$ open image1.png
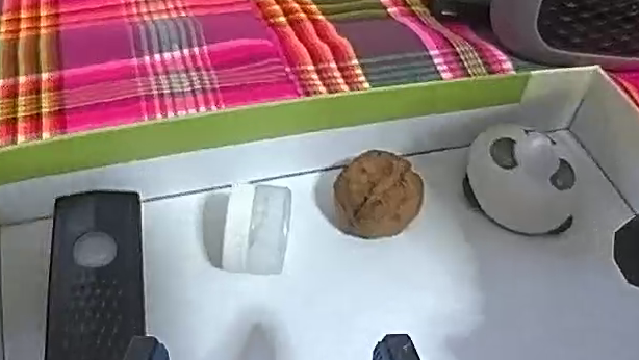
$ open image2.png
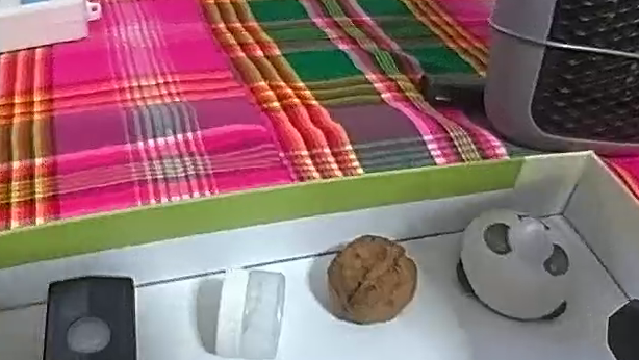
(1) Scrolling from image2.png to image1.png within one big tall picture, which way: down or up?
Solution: down
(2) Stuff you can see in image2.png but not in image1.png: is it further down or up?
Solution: up
